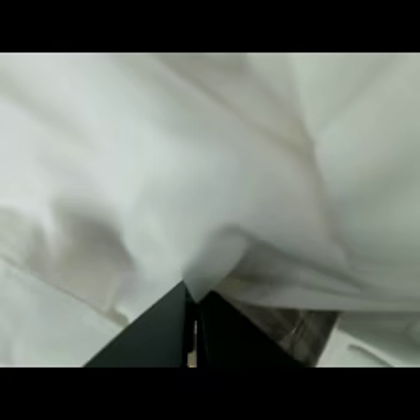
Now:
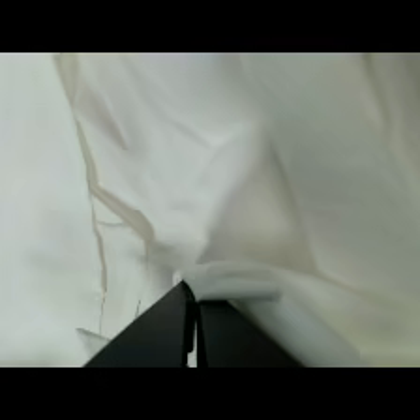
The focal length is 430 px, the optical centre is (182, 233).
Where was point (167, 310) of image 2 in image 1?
on the gripper
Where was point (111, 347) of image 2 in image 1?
on the gripper
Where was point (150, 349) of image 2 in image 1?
on the gripper
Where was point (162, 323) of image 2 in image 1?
on the gripper
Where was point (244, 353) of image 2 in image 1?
on the gripper
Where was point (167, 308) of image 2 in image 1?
on the gripper
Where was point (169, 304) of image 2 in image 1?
on the gripper
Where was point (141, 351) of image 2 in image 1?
on the gripper
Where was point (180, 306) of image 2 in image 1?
on the gripper
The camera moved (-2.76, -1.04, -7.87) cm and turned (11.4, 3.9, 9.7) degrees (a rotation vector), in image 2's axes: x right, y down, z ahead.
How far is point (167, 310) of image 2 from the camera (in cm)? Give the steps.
In image 1: it moves with the camera, so can't triangulate
Depth by eye ≈ 14.0 cm
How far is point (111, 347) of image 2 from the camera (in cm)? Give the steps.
In image 1: it moves with the camera, so can't triangulate
Depth by eye ≈ 11.5 cm
